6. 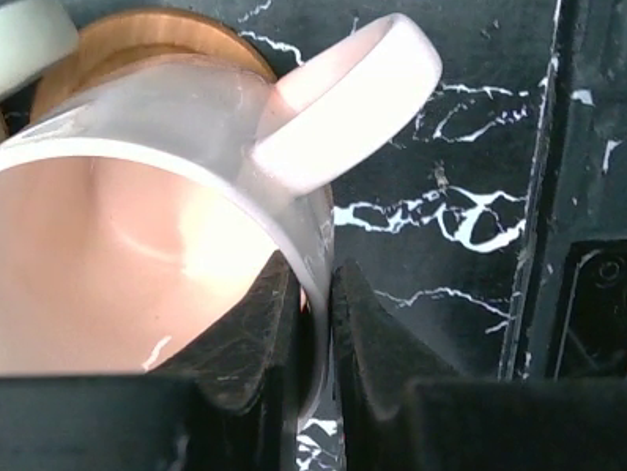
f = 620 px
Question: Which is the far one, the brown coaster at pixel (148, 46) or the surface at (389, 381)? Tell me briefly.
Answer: Probably the brown coaster at pixel (148, 46).

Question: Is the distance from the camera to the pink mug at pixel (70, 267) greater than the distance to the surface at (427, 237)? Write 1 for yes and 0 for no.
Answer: 0

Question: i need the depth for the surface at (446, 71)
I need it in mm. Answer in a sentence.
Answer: It's 216 mm away.

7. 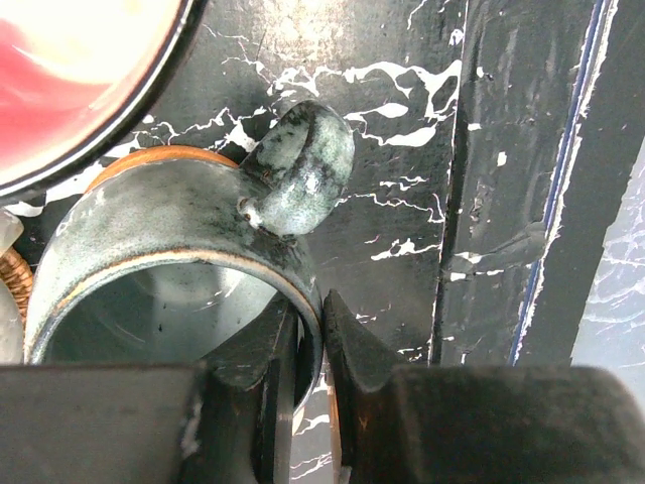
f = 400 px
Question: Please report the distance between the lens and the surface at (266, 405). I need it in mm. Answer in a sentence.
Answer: It's 67 mm away.

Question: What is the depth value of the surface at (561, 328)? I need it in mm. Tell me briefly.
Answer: About 301 mm from the camera.

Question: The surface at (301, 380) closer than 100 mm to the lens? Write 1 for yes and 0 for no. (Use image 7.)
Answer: 0

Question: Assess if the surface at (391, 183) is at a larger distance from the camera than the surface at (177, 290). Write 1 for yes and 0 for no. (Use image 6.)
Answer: 1

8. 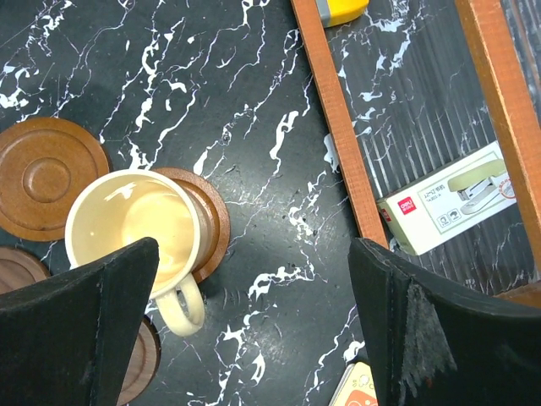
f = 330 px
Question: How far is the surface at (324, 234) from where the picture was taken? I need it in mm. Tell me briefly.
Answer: Maybe 317 mm.

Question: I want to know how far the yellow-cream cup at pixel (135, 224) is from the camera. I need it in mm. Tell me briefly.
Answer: 288 mm.

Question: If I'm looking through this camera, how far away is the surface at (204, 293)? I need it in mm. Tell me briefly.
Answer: Around 304 mm.

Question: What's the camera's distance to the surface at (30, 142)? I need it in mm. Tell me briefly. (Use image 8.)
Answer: Depth: 289 mm.

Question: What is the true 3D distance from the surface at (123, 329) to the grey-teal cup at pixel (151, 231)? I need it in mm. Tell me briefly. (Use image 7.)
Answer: Close to 76 mm.

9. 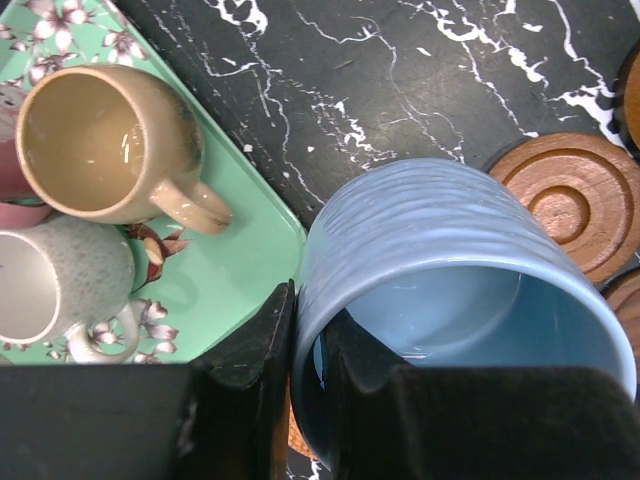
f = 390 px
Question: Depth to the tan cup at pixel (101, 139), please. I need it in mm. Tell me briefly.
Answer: Depth: 281 mm.

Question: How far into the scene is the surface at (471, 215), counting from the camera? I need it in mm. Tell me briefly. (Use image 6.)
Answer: Looks like 243 mm.

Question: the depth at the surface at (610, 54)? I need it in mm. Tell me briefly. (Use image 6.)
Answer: Depth: 220 mm.

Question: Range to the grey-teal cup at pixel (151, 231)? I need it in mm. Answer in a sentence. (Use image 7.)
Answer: It's 100 mm away.

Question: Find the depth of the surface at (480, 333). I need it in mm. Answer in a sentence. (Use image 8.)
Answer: That's 60 mm.

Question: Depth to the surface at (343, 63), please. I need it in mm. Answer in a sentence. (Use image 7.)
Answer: It's 174 mm away.

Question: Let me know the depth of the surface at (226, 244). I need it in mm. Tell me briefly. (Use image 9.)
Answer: Looks like 315 mm.

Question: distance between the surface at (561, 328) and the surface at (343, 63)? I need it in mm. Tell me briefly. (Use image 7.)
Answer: ~262 mm

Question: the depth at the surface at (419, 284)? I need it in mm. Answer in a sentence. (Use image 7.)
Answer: Its depth is about 245 mm.

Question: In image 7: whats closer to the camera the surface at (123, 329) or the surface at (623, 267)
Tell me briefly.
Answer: The surface at (123, 329), I think.

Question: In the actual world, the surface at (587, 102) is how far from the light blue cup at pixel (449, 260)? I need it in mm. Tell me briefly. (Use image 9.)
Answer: Straight line: 245 mm.

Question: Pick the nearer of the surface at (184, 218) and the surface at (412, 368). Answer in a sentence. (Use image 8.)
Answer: The surface at (412, 368) is closer.

